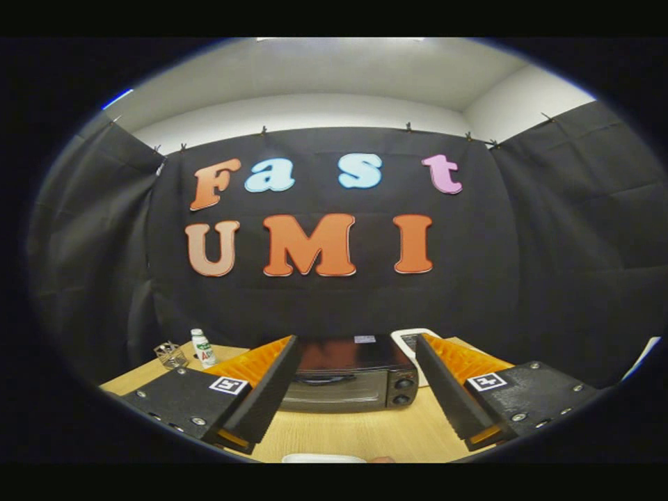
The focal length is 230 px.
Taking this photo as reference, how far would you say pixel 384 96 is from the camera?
49.08 inches

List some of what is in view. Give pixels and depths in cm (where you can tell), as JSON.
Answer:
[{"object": "toaster oven", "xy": [351, 379], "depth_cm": 35.8}, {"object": "small bottle", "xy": [202, 348], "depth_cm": 54.2}, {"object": "table", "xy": [358, 435]}, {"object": "clear container", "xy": [170, 355]}]

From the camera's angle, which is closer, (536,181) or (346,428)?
(346,428)

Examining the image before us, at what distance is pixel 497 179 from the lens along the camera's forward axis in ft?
2.864

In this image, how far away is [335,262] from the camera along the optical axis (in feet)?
2.874

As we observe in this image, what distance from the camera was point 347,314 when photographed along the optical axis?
0.862 metres

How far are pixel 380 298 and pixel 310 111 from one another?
1.341m

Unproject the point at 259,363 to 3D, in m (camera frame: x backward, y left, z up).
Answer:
(-0.103, 0.042, -0.068)

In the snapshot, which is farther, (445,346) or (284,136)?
(284,136)

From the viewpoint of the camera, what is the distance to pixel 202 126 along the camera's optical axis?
46.78 inches

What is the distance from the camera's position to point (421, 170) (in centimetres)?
89.5

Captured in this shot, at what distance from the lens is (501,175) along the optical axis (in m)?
0.882

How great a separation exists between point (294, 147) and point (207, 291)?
2.767 ft

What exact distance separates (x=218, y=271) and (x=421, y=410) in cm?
94.1

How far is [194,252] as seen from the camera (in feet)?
3.020

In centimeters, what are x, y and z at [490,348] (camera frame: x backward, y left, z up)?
(-80.8, -75.3, -54.9)

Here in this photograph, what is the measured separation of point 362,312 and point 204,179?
3.367 ft

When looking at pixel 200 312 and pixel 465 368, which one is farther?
pixel 200 312
